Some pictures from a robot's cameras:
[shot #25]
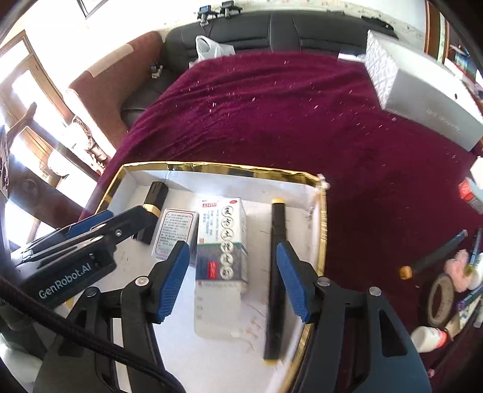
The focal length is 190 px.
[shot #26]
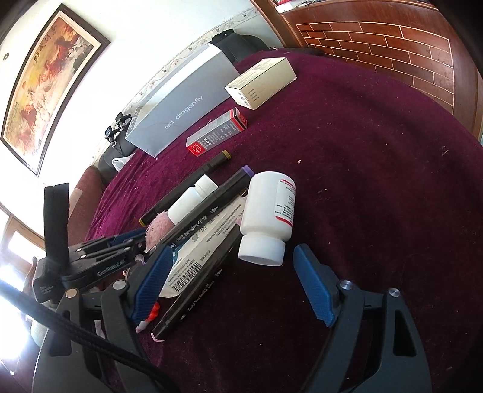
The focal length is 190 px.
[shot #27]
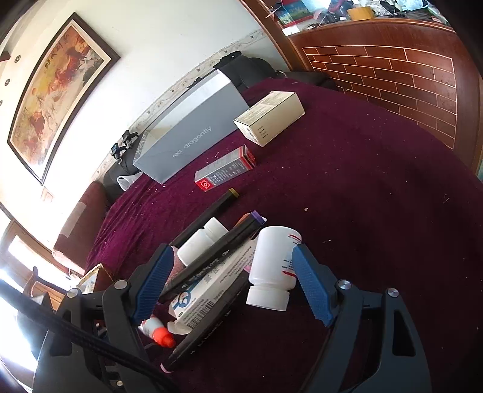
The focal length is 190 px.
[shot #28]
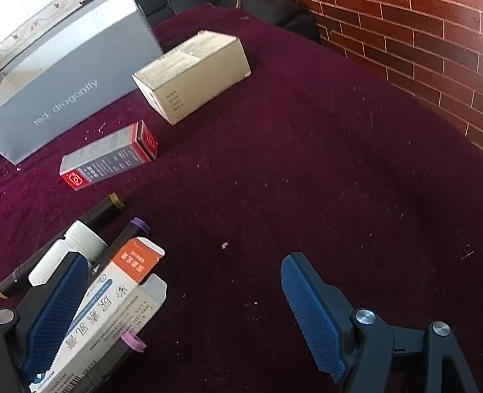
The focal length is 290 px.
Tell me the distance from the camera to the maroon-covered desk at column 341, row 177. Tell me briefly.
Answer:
About 17.8 centimeters from the camera.
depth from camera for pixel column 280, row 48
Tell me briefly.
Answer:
About 29.8 centimeters from the camera.
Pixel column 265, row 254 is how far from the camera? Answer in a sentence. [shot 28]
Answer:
It's about 16.3 centimeters away.
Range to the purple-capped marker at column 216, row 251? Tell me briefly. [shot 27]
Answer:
16.7 centimeters from the camera.
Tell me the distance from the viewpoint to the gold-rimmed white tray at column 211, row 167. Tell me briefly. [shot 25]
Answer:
17.4 centimeters, roughly.
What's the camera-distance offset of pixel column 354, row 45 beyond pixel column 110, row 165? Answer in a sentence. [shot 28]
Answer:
It's 61.0 centimeters farther away.
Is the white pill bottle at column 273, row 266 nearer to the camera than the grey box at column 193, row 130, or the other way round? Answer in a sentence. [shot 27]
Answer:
That would be the white pill bottle.
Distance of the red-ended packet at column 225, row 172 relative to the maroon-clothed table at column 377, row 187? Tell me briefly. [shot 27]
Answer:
approx 20.4 centimeters
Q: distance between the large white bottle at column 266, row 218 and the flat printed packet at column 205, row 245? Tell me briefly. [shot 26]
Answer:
Approximately 6.5 centimeters.
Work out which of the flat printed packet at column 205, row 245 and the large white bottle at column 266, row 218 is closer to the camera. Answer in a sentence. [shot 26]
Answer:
It looks like the large white bottle is nearer.
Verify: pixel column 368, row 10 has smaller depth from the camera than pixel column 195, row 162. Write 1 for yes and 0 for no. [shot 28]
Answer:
0
